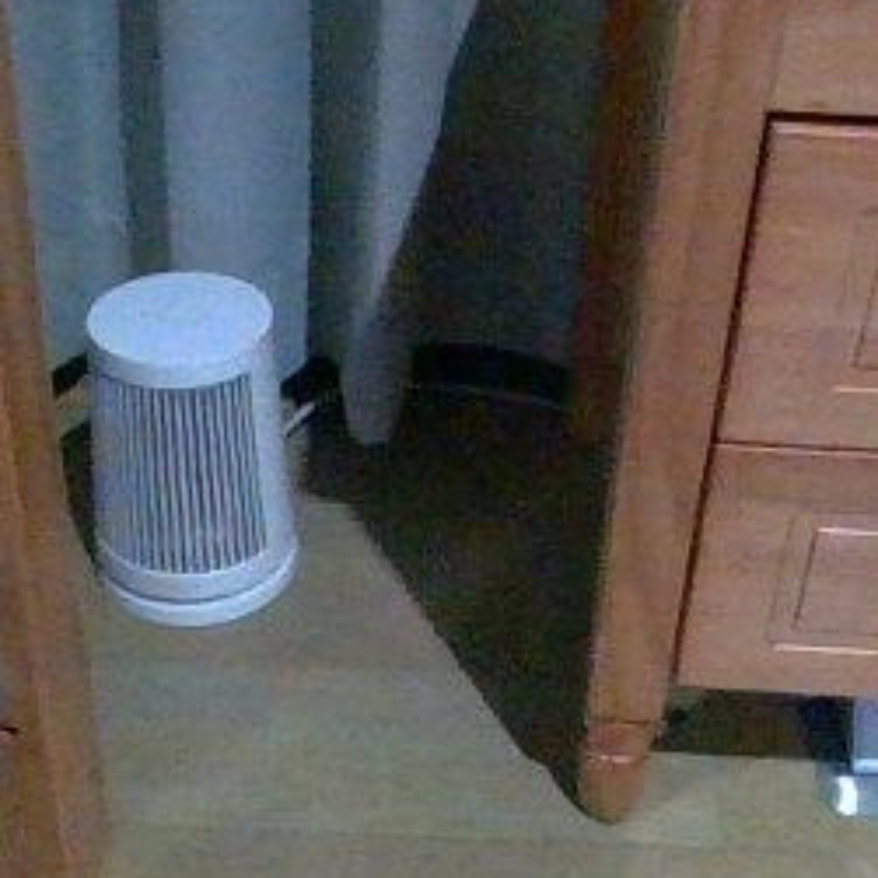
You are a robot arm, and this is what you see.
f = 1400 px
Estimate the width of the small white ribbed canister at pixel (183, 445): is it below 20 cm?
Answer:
yes
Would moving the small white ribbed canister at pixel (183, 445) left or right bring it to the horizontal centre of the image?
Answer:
right
